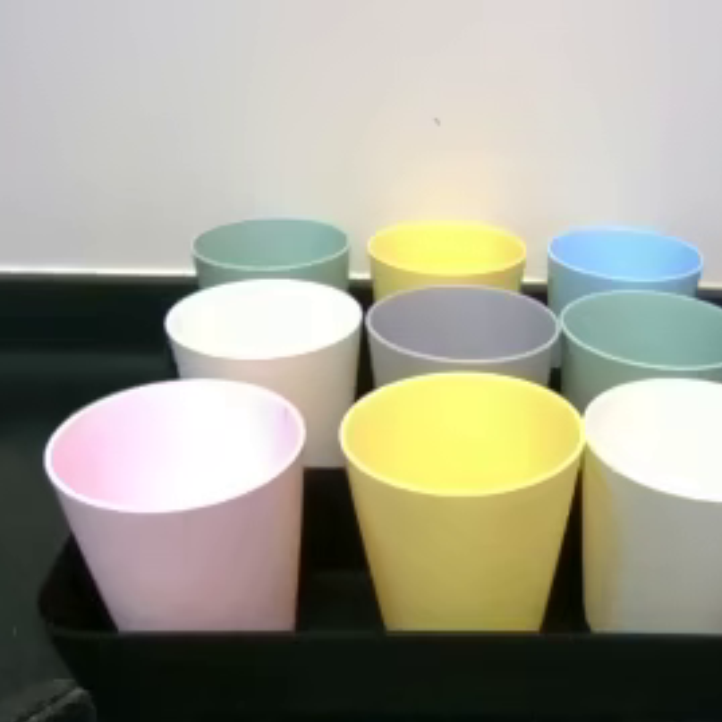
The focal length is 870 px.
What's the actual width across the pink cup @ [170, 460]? 6.7 cm
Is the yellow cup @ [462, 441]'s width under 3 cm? no
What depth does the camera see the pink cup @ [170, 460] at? 29.6 cm
